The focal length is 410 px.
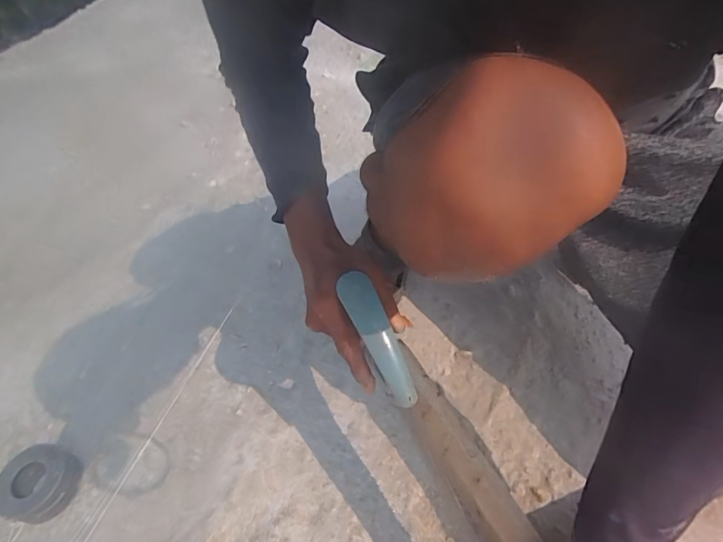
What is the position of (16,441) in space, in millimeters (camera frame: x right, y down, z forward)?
(-518, 257, 604)

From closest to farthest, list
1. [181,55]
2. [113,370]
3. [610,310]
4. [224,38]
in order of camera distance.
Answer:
[224,38]
[610,310]
[113,370]
[181,55]

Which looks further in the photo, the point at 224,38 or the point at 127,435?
the point at 127,435

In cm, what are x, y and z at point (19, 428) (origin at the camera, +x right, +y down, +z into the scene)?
(-52.3, 24.2, 61.6)

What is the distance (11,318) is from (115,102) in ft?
1.989

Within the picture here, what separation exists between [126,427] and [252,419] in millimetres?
184

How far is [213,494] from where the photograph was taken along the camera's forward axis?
0.518 metres

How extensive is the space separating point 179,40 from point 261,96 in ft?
3.491

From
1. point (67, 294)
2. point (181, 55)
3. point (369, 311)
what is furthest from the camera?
point (181, 55)

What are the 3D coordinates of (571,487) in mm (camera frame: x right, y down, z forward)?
(253, 262, 505)

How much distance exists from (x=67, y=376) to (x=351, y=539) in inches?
19.63

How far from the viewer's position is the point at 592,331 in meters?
0.639

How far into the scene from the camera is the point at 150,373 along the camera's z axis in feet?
2.085

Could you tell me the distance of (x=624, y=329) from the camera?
0.455m

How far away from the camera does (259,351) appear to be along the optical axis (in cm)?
65.0

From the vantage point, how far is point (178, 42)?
1259mm

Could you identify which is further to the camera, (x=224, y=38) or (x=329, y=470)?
(x=329, y=470)

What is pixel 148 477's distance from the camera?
53.9cm

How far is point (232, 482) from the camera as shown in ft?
1.725

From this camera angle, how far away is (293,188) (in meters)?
0.458

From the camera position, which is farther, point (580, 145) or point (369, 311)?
point (369, 311)

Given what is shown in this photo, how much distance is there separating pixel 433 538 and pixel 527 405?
215 mm

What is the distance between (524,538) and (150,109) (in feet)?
4.075
